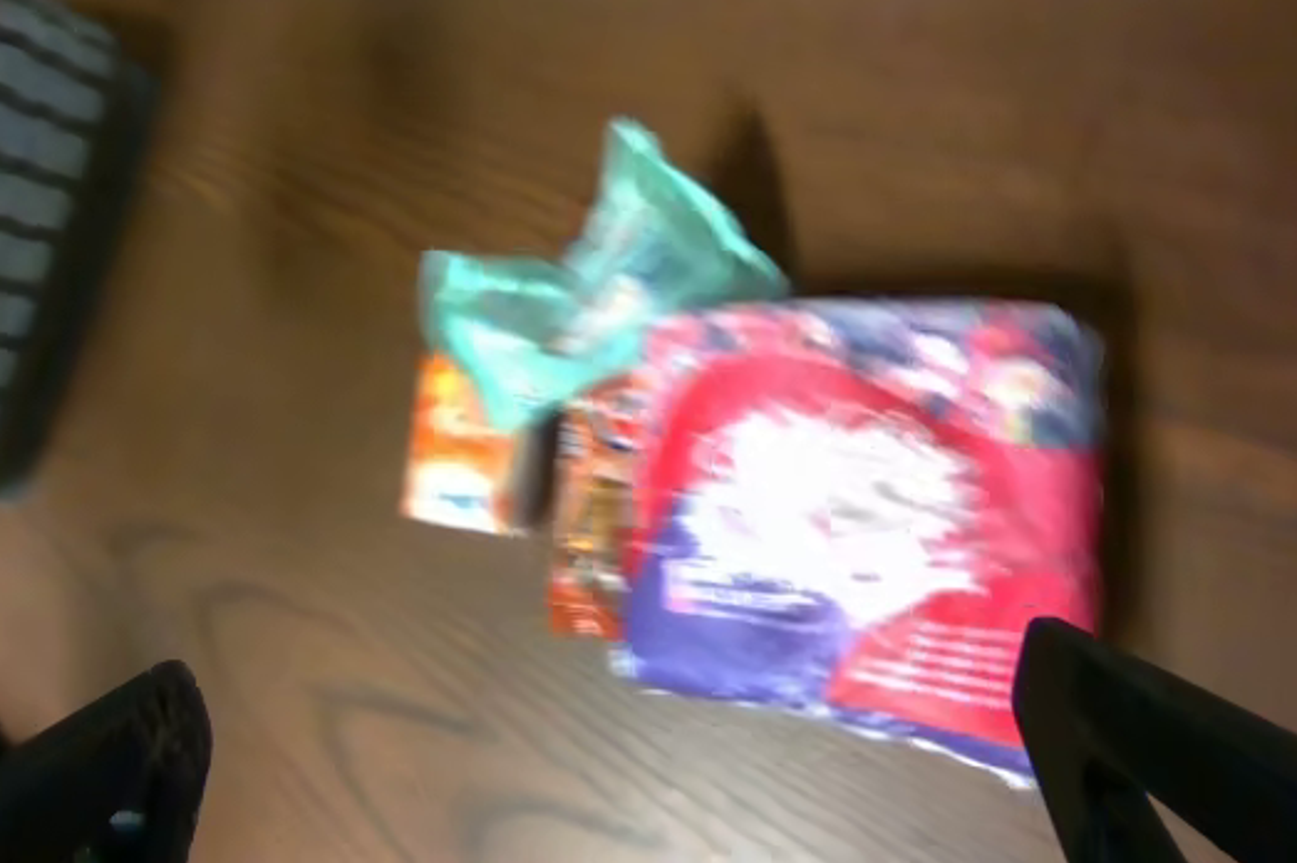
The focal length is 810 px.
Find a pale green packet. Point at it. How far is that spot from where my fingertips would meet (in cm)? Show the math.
Where the fingertips would meet: pixel (583, 711), depth: about 9.5 cm
Pale green packet: pixel (539, 323), depth: about 29.0 cm
Forward = object depth - fingertip depth = 29.0 - 9.5 = 19.5 cm
Right of the fingertips: about -1.6 cm
Down from the fingertips: about -6.8 cm
Distance = sqrt(forward^2 + right^2 + down^2) = sqrt(19.5^2 + (-1.6)^2 + (-6.8)^2) = 20.7 cm
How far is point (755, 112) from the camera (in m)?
0.315
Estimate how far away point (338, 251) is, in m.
0.429
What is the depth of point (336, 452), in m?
0.411
